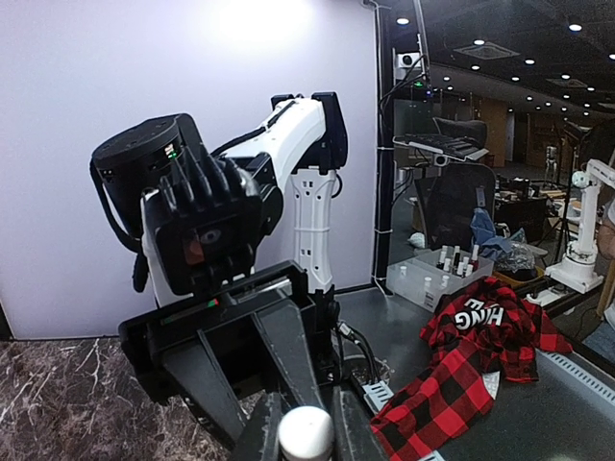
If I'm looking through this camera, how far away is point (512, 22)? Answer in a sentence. The estimated depth of point (512, 22) from the camera is 127.4 inches.
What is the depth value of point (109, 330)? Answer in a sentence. Point (109, 330) has a depth from the camera of 27.1 inches.
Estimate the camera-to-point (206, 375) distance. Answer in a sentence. The range from the camera to point (206, 375) is 4.8 inches.
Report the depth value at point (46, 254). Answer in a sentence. The depth of point (46, 254) is 23.6 inches.
